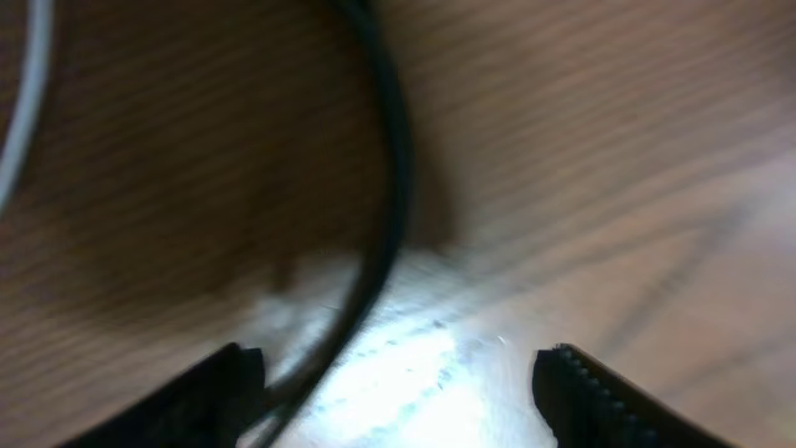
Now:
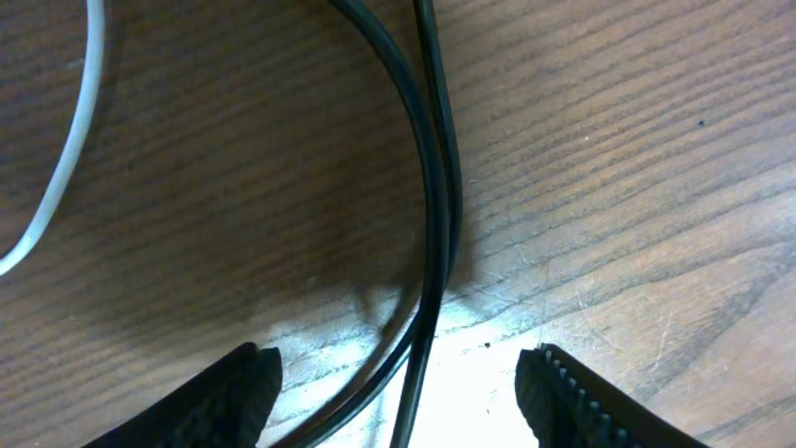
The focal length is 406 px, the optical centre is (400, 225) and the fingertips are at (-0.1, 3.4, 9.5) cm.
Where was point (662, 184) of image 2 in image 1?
[603, 173]
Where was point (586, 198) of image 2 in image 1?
[534, 185]
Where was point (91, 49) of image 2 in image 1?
[33, 63]
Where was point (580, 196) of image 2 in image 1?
[529, 183]
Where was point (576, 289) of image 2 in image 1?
[524, 272]
